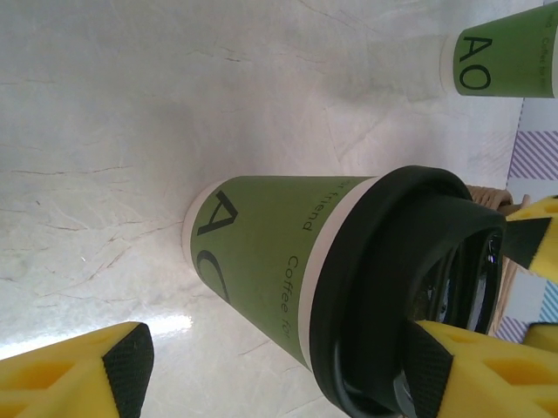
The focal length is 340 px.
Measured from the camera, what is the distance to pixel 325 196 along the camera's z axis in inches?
4.42

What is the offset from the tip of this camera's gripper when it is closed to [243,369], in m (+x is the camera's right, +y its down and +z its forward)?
(-0.021, 0.070, 0.132)

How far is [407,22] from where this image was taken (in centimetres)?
29.3

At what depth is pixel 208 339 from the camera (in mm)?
201

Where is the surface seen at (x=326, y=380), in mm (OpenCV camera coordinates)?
(14, 47, 93)

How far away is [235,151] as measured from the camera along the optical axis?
0.19 metres

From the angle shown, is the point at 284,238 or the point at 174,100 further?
the point at 174,100

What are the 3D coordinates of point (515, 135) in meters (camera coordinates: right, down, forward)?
(0.418, -0.129, 0.585)

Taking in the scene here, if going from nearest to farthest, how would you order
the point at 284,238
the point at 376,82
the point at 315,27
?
the point at 284,238 < the point at 315,27 < the point at 376,82

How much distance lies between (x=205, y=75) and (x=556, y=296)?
713 mm

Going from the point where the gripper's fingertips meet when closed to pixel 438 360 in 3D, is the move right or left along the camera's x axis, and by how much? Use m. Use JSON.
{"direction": "right", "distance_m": 0.035}

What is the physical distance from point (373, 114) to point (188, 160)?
172mm

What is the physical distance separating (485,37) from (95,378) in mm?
389

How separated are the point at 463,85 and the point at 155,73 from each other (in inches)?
12.39

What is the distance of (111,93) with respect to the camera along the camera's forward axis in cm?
14.4

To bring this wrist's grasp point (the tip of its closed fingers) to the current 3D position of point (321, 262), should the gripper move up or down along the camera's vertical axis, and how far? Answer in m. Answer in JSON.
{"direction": "up", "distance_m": 0.020}

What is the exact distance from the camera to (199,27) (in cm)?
16.6

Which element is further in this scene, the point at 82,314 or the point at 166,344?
the point at 166,344

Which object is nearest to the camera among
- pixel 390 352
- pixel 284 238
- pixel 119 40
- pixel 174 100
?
pixel 390 352

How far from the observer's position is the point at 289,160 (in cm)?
22.2

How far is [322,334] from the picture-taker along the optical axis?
9.1cm

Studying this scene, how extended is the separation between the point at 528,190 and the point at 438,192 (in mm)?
670

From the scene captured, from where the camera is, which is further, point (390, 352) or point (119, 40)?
point (119, 40)

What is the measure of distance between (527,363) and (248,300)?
0.08 meters

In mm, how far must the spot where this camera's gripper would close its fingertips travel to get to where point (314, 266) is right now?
23

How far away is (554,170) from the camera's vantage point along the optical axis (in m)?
0.61

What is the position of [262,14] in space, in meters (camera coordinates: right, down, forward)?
(-0.006, -0.110, 0.190)
